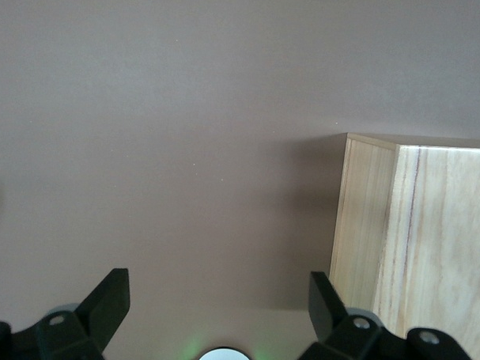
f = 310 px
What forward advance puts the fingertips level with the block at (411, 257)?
~278 millimetres.

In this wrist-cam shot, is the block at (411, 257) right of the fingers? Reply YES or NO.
YES.

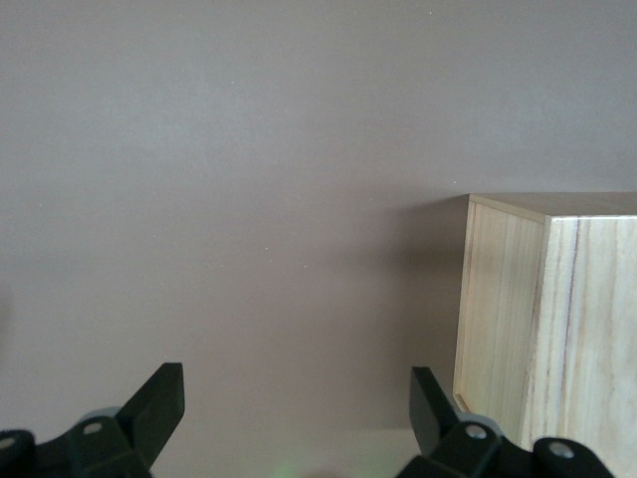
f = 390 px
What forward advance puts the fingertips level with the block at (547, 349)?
~242 millimetres.

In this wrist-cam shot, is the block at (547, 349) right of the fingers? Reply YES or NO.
YES.

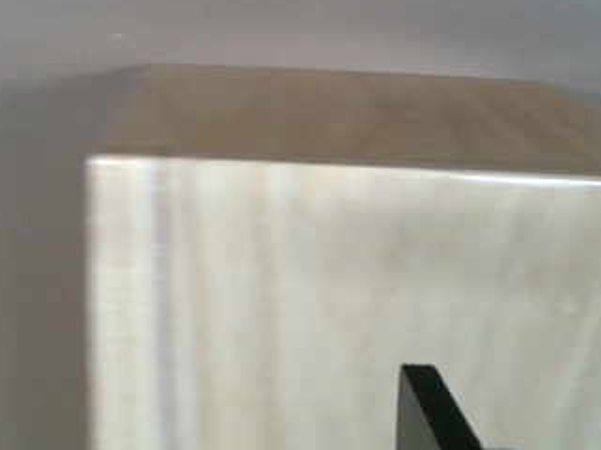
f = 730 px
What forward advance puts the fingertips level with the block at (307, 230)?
~125 millimetres.

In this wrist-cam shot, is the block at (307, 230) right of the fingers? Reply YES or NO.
YES.

